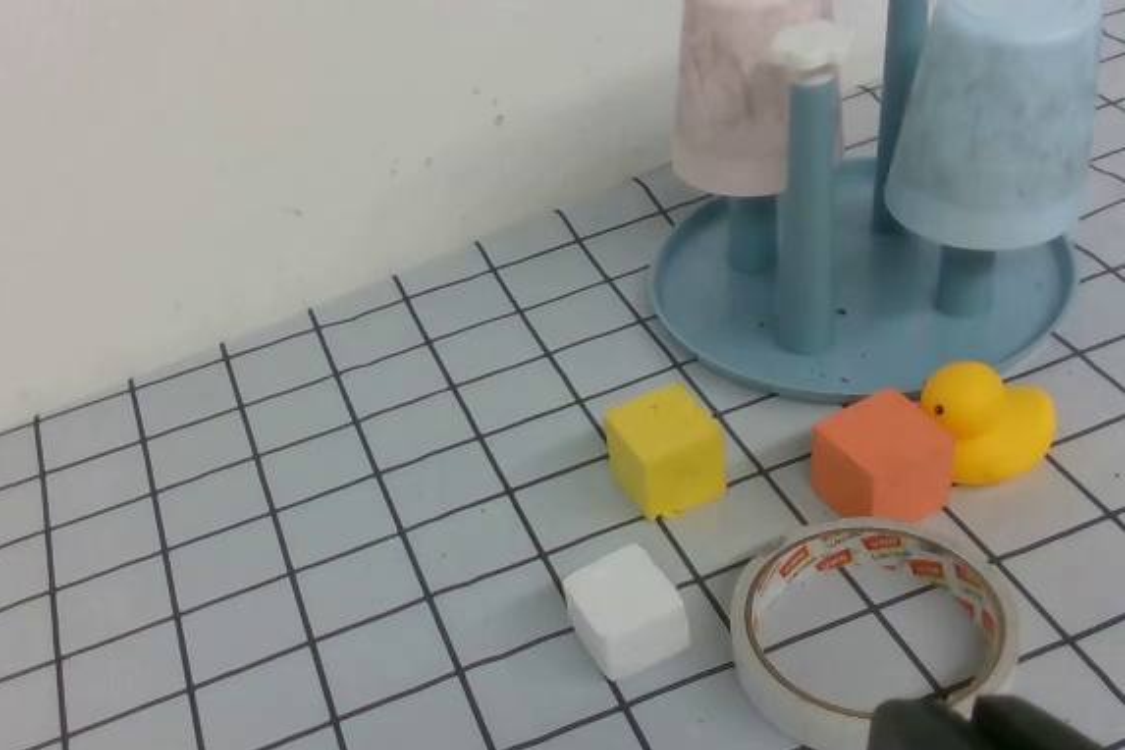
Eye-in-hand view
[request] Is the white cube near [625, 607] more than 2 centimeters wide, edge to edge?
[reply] yes
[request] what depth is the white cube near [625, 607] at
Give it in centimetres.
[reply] I'd estimate 41.2 centimeters.
